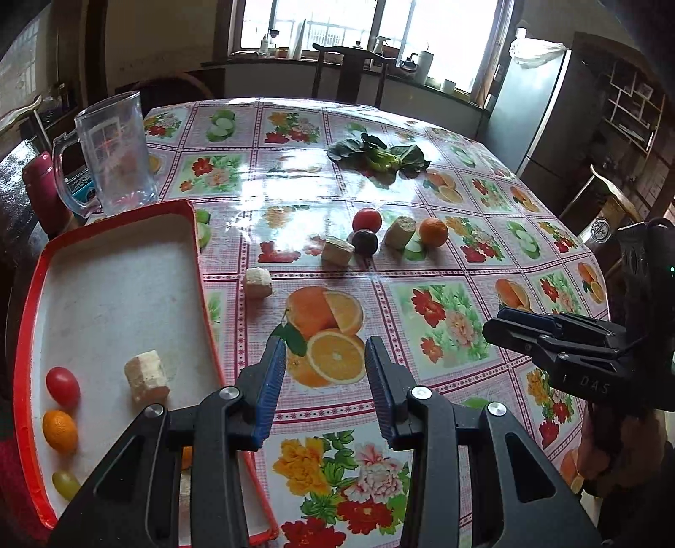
**Swiping on a touchscreen showing this image from the pale block at pixel [337, 251] straight over to the pale chunk, would the swipe go right or left?
A: left
B: right**
A

**If the pale chunk gets picked up only if it is not closer to the camera than the orange at pixel [433, 232], does the pale chunk get picked up?
A: yes
B: no**
B

**If a printer prints this photo starting from its bottom edge, which of the pale cylinder at pixel [399, 231] or the pale chunk gets printed first?
A: the pale chunk
B: the pale cylinder**
A

**For a narrow frame that holds only half the photo, left or right, which half should go in so the pale chunk is included?
A: left
B: right**
A

